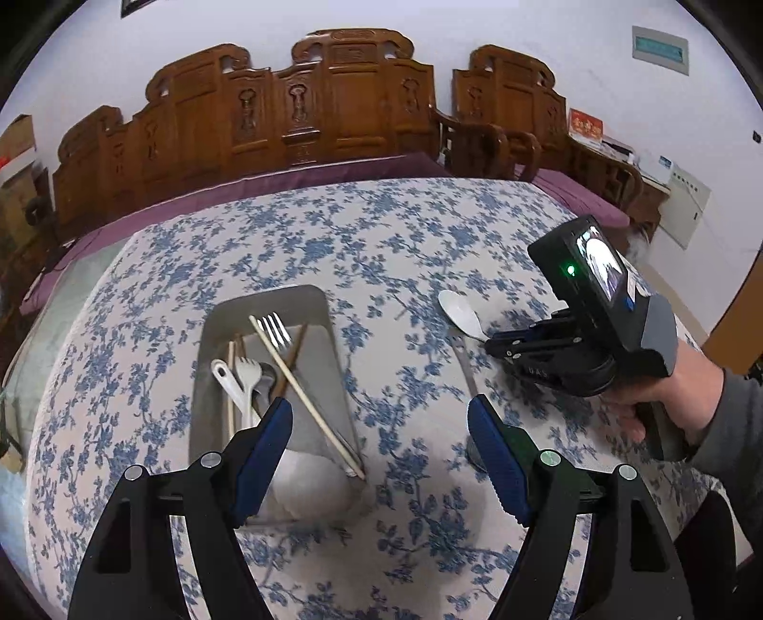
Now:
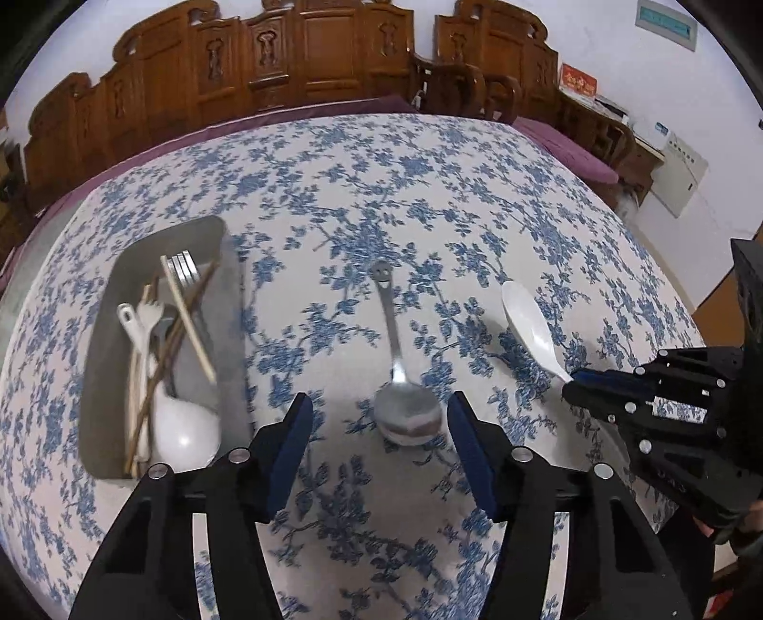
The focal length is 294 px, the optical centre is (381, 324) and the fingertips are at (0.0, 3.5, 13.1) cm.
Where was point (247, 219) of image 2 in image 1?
[325, 286]
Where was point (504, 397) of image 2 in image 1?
[558, 433]
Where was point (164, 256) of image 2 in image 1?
[253, 317]
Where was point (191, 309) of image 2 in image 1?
[291, 370]
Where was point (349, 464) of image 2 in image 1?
[450, 494]
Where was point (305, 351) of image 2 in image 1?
[405, 407]
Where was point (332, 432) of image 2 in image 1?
[434, 470]
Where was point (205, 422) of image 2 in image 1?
[324, 470]
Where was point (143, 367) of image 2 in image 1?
[246, 422]
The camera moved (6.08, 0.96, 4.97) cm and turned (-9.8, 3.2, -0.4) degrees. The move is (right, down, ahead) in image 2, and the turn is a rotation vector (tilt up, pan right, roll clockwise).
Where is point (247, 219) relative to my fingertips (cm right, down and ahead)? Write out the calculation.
Same point in image 1: (325, 286)
Lens distortion: too large to triangulate
Depth by eye ~ 28.9 cm
Right of the camera ~ -14.9 cm
Down from the camera ~ -11.7 cm
Offset = (right, down, depth) - fingertips = (-14.9, -11.7, 28.9) - (0.0, 3.5, 13.1) = (-14.9, -15.2, 15.8) cm
Is that point where the fingertips would close? no
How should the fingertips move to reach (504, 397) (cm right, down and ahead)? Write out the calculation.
Same point in image 1: (558, 433)
Lens distortion: too large to triangulate
Depth by eye ~ 19.4 cm
Right of the camera ~ 8.9 cm
Down from the camera ~ 5.3 cm
Offset = (right, down, depth) - fingertips = (8.9, 5.3, 19.4) - (0.0, 3.5, 13.1) = (8.9, 1.8, 6.3) cm
Is that point where the fingertips would close? no
